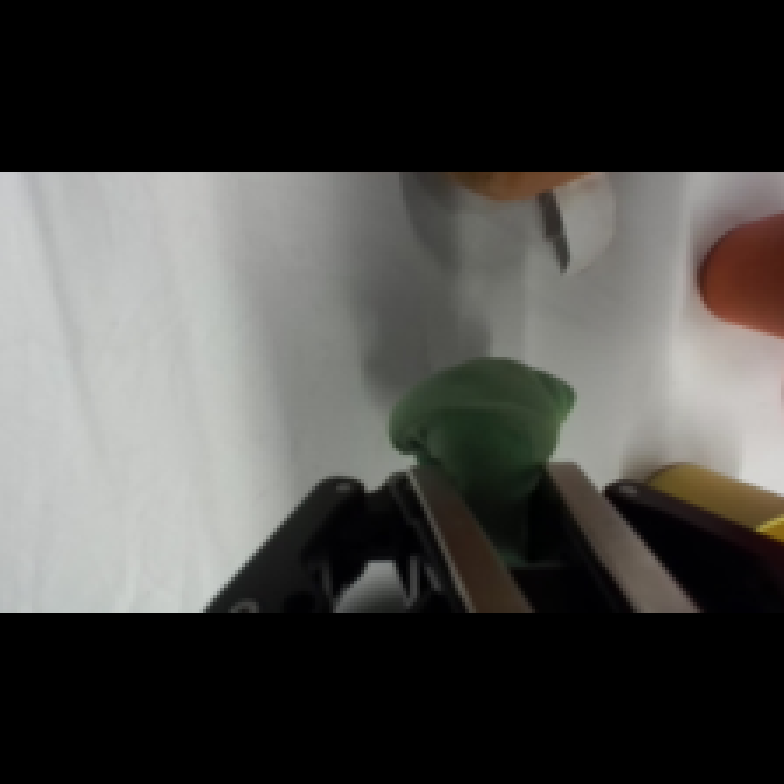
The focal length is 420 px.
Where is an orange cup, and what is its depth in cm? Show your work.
Position in the image: (740, 281)
Edges: (742, 225), (742, 323)
Apparent span = 323 − 225 = 98 px
Real span ≈ 5.3 cm
Distance from the camera = focal length × real span ÷ apparent span = 420 × 5.3 ÷ 98 = 22.7 cm
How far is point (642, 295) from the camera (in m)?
0.247
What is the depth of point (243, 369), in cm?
24.6
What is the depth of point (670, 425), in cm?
26.8
